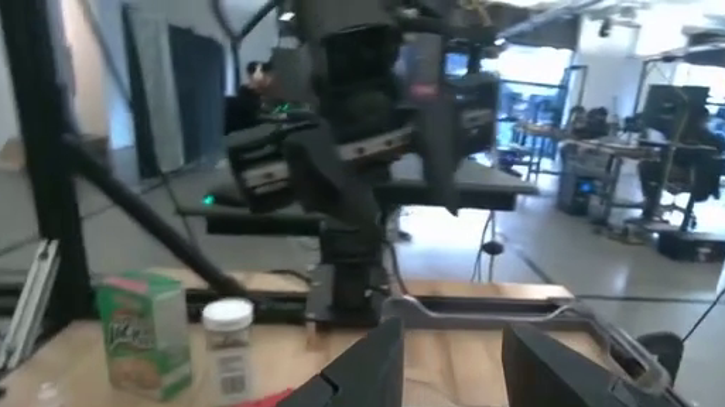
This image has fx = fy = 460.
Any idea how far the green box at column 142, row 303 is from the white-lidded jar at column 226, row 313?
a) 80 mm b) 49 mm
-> a)
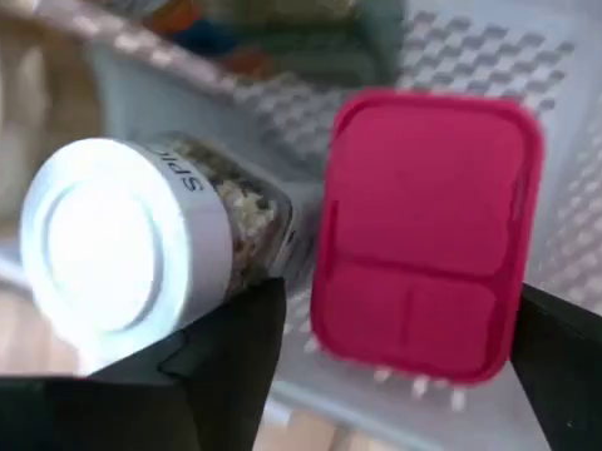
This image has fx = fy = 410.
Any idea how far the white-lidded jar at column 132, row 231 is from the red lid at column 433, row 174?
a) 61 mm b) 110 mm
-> a)
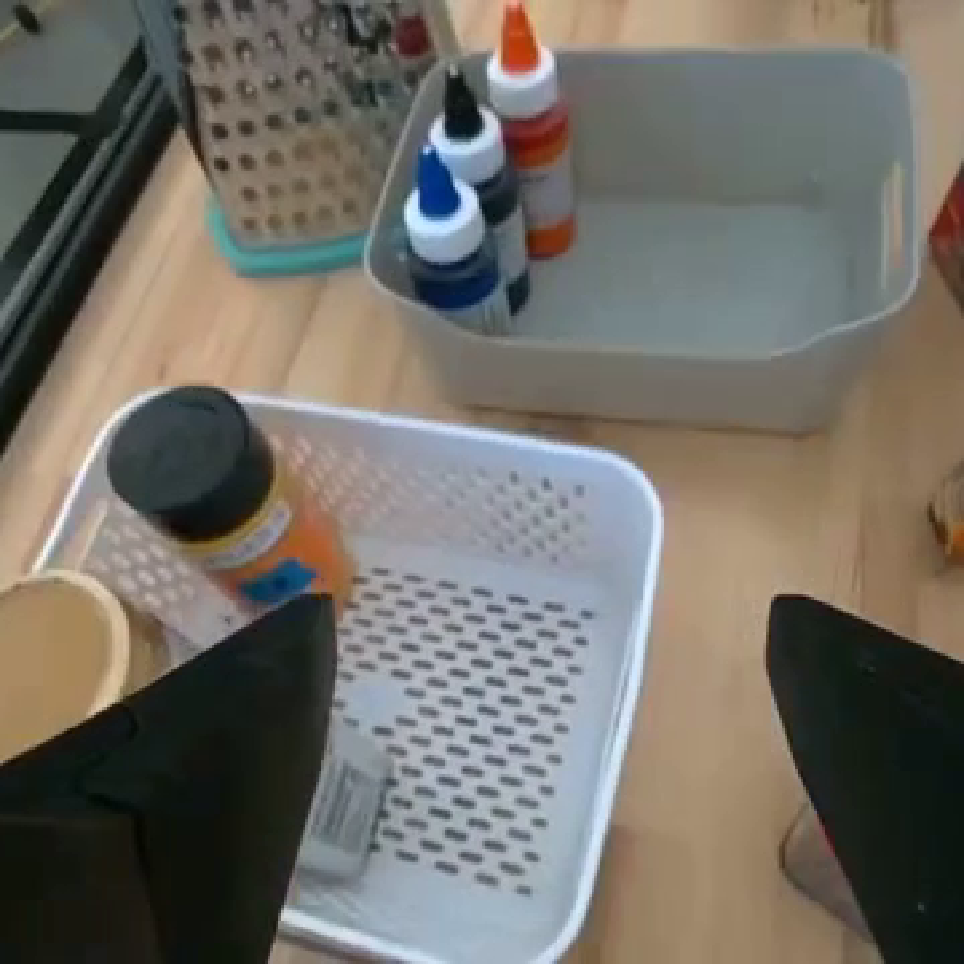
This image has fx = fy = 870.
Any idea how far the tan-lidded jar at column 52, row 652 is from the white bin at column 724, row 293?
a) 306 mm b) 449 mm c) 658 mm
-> a)
